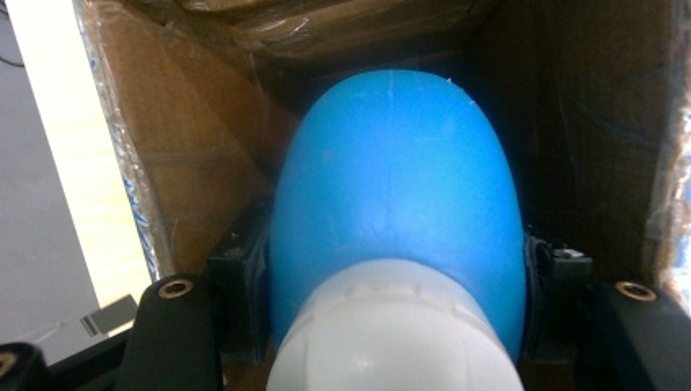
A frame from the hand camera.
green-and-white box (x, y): not in view
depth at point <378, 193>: 7.4 cm
